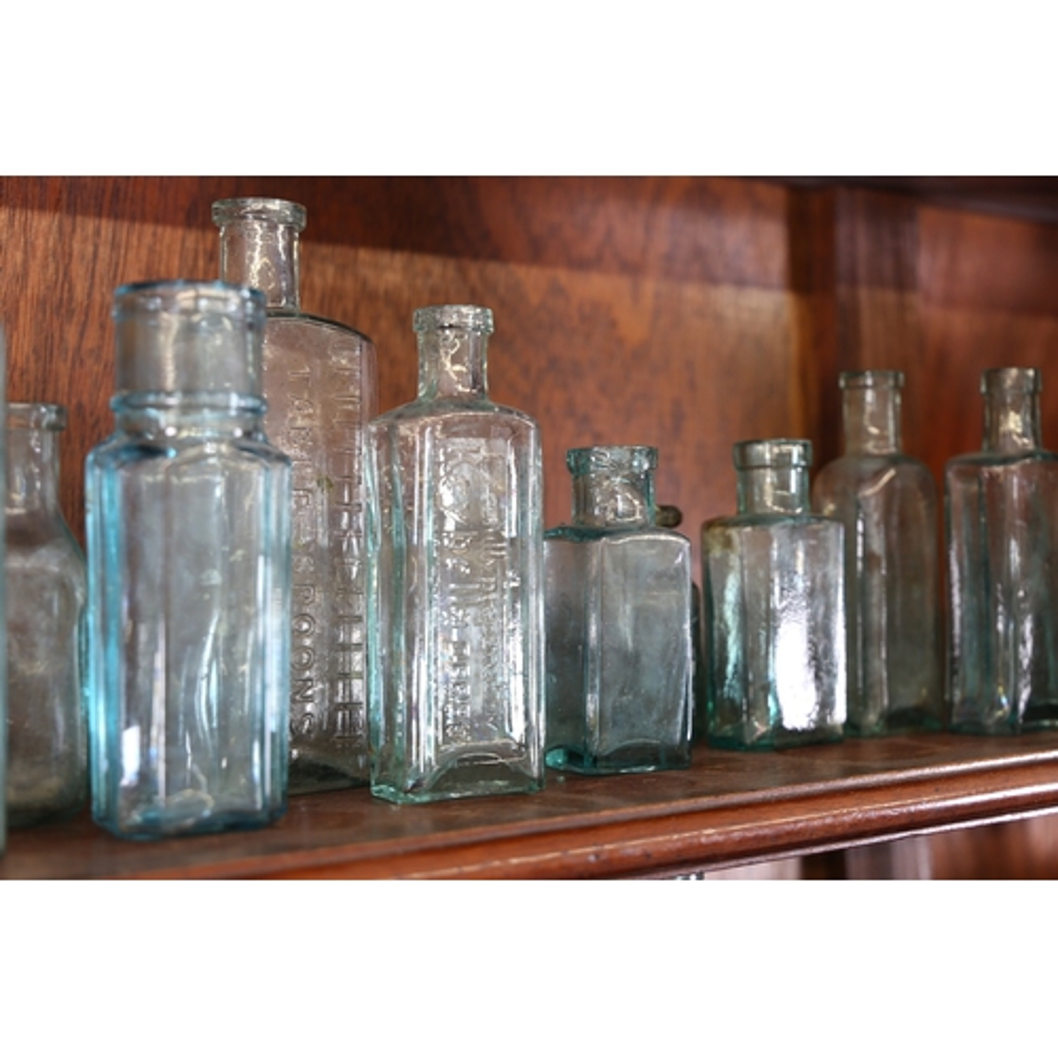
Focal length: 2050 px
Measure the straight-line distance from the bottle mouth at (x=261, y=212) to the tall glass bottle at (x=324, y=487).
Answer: Around 9.0 centimetres.
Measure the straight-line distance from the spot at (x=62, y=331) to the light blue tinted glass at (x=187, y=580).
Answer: Around 18.0 centimetres.
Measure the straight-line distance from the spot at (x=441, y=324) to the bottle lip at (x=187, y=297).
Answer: Around 9.4 centimetres.
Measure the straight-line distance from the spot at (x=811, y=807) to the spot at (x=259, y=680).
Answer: Around 16.6 centimetres.
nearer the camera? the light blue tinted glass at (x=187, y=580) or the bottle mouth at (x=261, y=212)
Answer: The light blue tinted glass.
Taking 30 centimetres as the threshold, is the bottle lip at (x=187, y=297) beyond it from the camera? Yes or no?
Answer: Yes.
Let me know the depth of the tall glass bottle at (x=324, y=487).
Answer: Around 62.9 centimetres.
